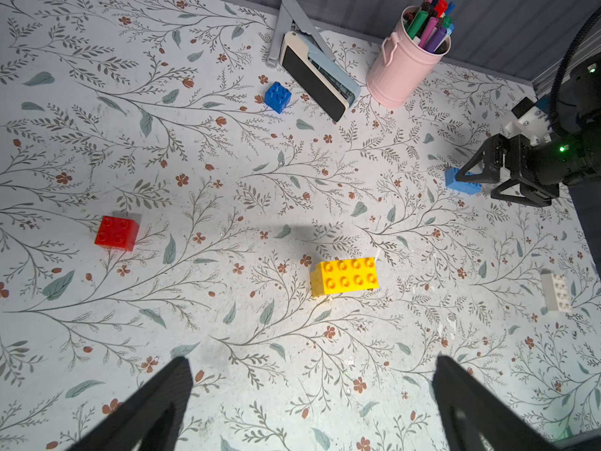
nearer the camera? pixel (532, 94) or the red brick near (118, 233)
The red brick near (118, 233).
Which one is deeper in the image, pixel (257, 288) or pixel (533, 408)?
Pixel (533, 408).
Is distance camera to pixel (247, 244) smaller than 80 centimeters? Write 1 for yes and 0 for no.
1
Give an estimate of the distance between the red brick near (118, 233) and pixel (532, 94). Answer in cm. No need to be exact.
95 centimeters.
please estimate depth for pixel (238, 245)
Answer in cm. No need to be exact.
34 centimeters.
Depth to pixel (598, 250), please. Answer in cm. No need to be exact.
55 centimeters.
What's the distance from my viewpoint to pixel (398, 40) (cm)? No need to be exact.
39 centimeters.
